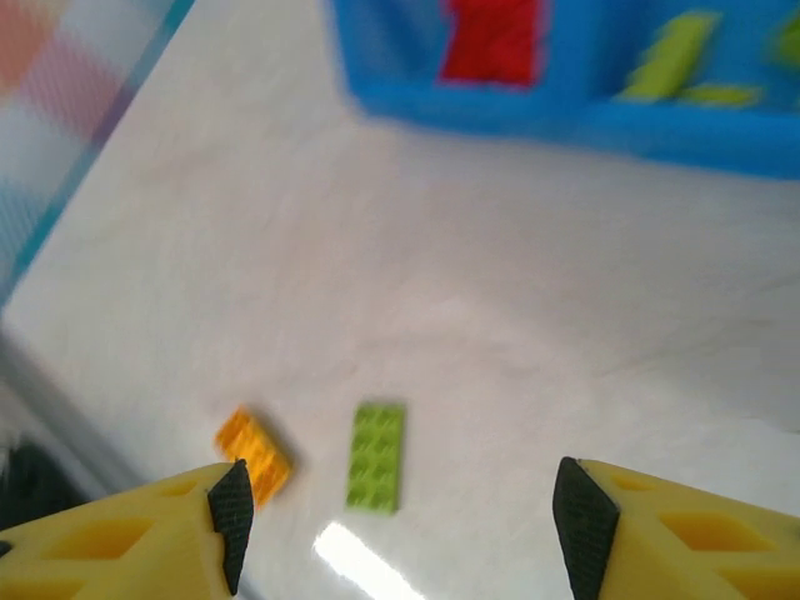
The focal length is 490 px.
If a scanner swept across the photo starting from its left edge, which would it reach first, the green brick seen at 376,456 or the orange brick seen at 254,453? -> the orange brick
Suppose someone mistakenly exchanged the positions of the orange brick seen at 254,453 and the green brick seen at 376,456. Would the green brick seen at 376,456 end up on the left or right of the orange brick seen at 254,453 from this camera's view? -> left
